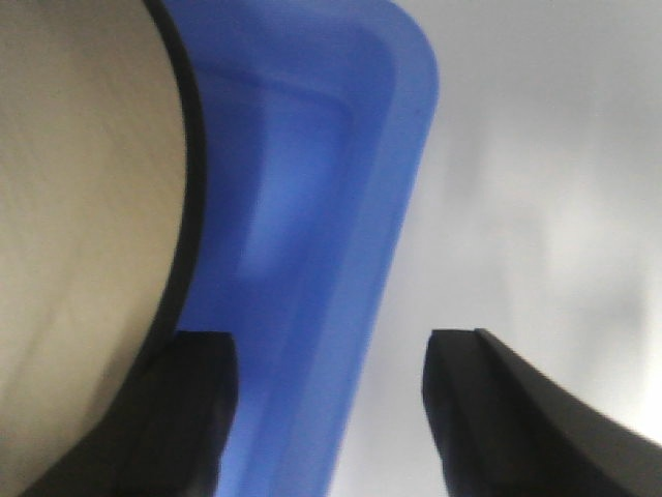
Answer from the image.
The surface at 198,100 sits 14 cm from the camera.
Measured in 3D, the distance from the surface at 318,340 to the surface at 501,348 is 6 cm.
The vector from the surface at 351,244 to the surface at 493,411 has a length of 8 cm.
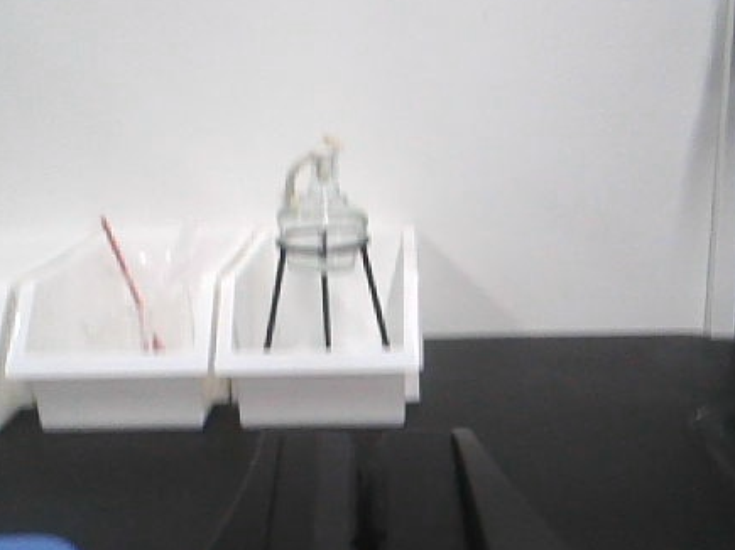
The surface at 592,447 sits 60 cm from the camera.
Measured in 3D, the distance from the surface at 470,122 to the surface at 590,255 is 18 cm.
The vector from the surface at 342,370 to the surface at 178,2 has a length of 40 cm.
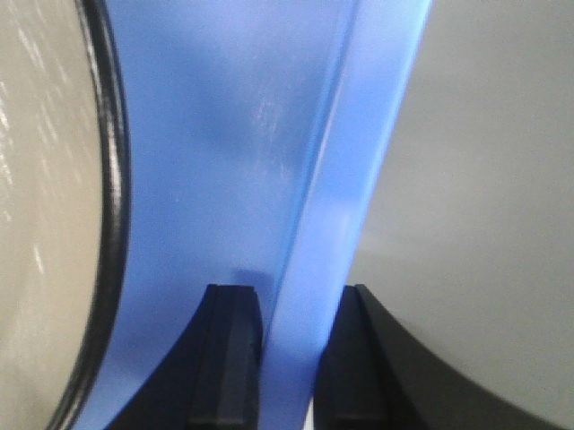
The surface at 424,382 sits 7 cm from the camera.
Measured in 3D, the distance from the surface at 380,157 to the surface at 424,382 is 5 cm.
The vector from the surface at 379,357 to the surface at 131,204 has a length of 11 cm.
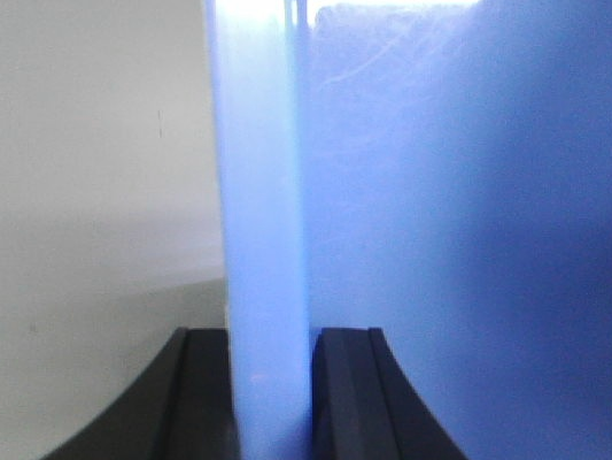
The surface at 412,96 sits 15 cm from the camera.
Measured in 3D, the distance from the surface at 72,445 to the surface at 552,439 is 15 cm.
The vector from the surface at 523,43 to the surface at 354,373 has a length of 10 cm.
